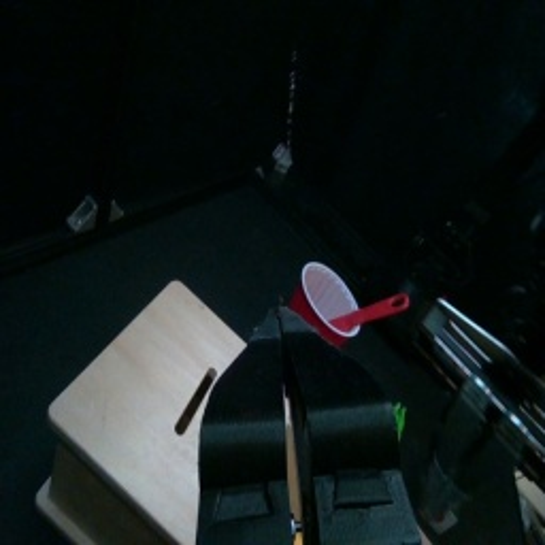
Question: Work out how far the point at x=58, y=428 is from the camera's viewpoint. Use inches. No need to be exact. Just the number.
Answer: 8

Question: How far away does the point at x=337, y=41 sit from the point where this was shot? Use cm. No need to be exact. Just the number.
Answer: 78

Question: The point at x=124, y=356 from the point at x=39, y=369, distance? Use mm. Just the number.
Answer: 130

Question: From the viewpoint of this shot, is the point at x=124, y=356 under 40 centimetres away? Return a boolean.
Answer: True

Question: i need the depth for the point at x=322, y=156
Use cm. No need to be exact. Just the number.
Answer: 87

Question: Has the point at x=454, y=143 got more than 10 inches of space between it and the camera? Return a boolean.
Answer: True

